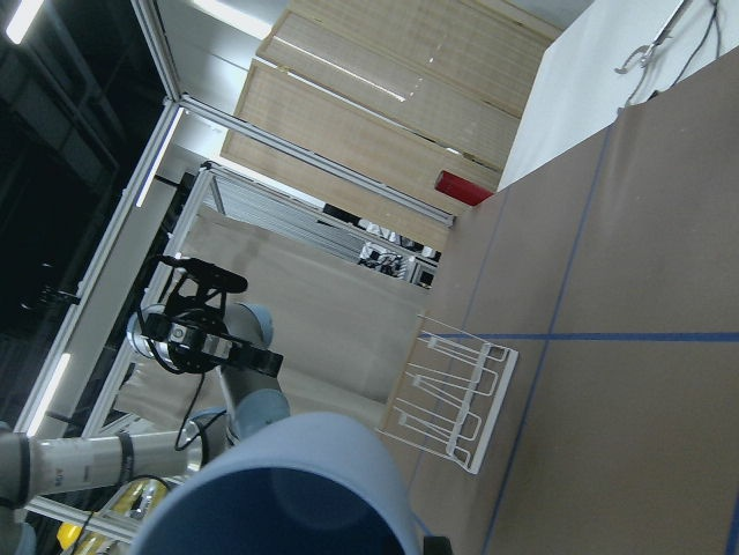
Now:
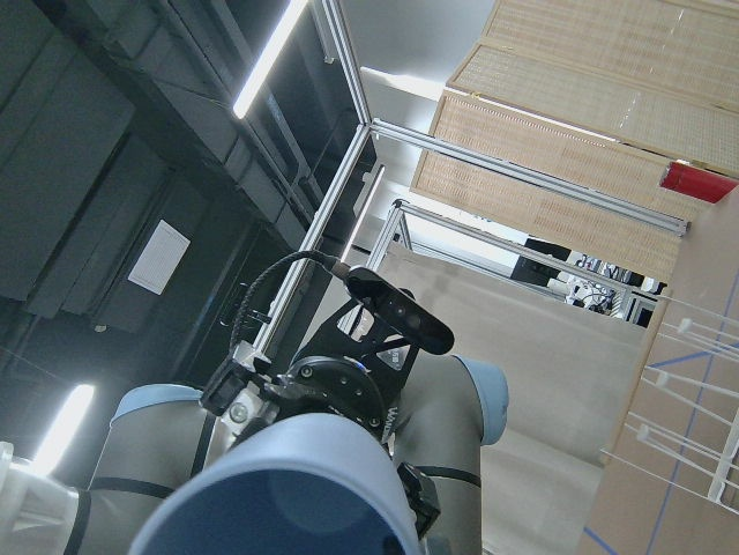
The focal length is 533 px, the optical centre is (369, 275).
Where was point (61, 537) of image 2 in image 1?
out of view
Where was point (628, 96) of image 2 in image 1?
[419, 84]
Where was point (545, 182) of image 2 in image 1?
[343, 173]
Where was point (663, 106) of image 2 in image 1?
[445, 97]
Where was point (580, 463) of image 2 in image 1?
[368, 400]
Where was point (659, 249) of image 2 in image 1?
[435, 223]
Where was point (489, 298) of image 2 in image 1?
[295, 262]
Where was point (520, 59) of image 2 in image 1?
[327, 33]
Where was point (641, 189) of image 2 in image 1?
[424, 172]
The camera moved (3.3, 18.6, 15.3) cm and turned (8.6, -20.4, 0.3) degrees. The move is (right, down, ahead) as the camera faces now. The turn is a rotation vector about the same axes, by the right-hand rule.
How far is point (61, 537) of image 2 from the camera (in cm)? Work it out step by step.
Match in image 1: out of view, so can't triangulate
Depth by eye ≈ 56.5 cm
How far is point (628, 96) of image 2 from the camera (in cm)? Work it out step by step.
Match in image 1: (419, 84)
Lens distortion: small
With the camera's turn undone = (419, 84) rotated by (-8.6, 20.4, -0.3) degrees = (619, 156)
Parallax in y = 156 − 96 = 60 px
Pixels from centre = 156 − 275 = -119 px
Depth = (focal length × move down − pixels from centre × move ahead) ÷ parallax = (533 × 18.6 − (-119) × 15.3) ÷ 60 = (9913.8 − (-1820.7)) ÷ 60 = 11734.5 ÷ 60 = 195.6 cm
